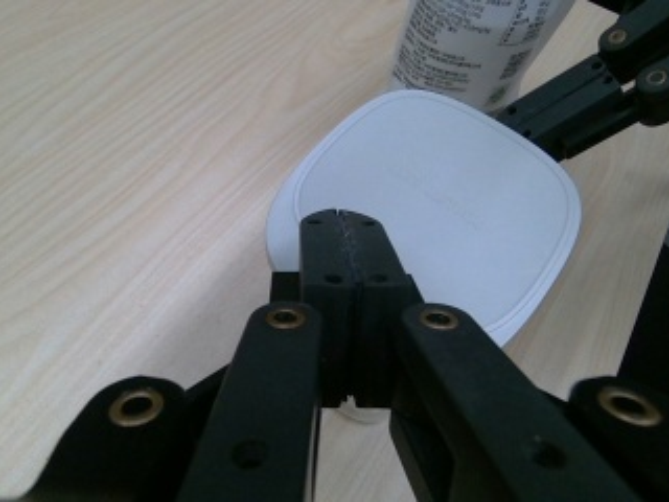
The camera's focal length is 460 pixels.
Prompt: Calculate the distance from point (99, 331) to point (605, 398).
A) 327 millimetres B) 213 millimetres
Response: B)

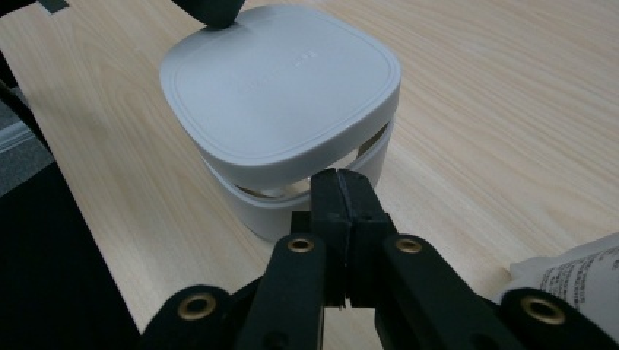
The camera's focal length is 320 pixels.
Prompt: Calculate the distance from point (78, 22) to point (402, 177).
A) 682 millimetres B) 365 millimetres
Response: B)

